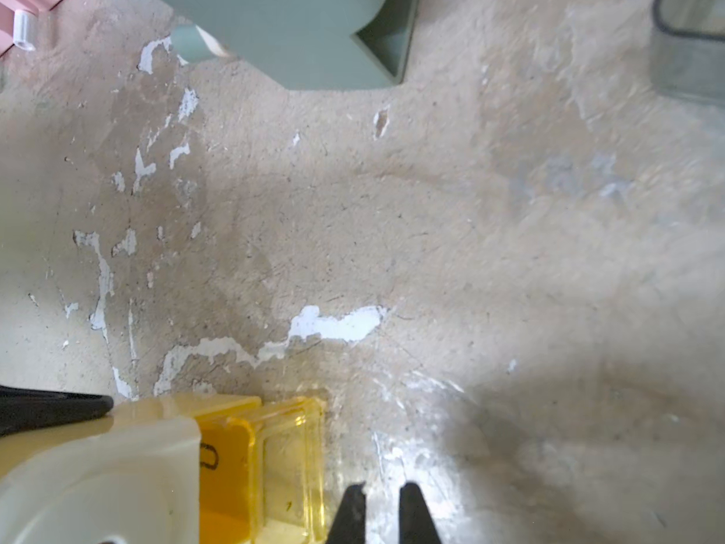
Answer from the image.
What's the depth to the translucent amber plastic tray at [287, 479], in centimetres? 13.7
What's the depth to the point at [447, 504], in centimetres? 11.3
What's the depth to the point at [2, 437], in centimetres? 11.2
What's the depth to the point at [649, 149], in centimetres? 9.4
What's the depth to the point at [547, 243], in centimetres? 10.5
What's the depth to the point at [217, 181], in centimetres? 17.9
